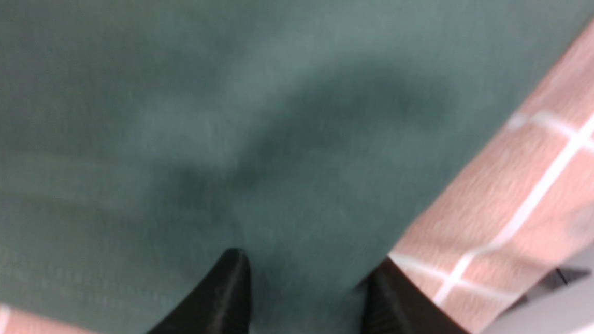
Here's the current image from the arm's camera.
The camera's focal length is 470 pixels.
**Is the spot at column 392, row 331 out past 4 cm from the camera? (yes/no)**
Yes.

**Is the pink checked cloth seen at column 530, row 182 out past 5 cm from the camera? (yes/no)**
Yes.

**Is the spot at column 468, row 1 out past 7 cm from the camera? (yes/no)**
Yes.

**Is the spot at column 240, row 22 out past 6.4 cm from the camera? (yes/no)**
Yes.

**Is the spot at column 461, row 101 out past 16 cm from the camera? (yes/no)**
No.

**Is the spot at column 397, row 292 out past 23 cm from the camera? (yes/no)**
No.

